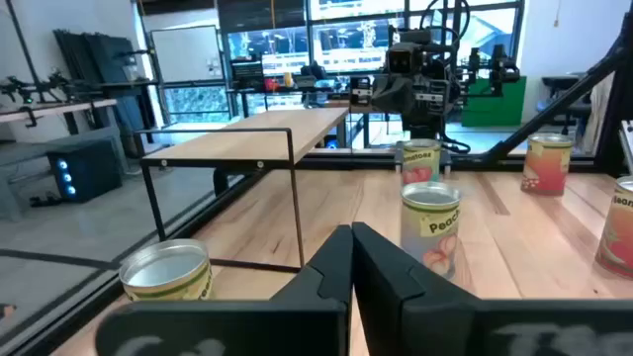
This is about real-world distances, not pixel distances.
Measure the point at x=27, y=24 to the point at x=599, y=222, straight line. about 4933 mm
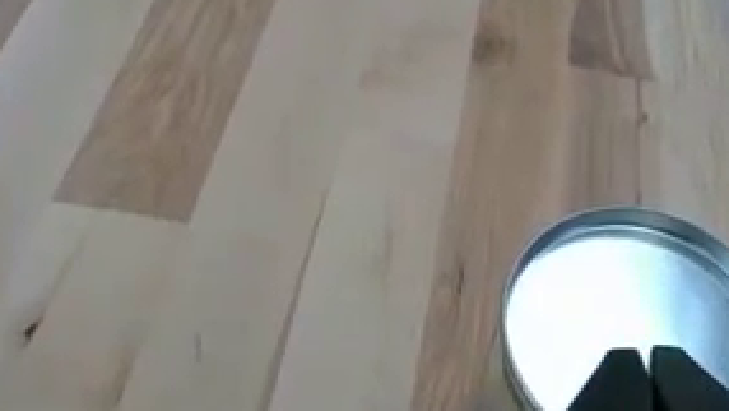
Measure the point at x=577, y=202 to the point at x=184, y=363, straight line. about 155 mm
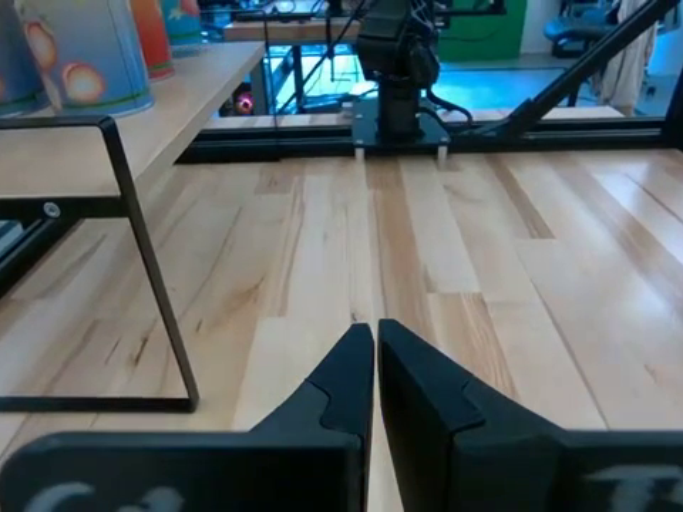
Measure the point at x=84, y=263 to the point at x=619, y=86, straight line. about 3237 mm
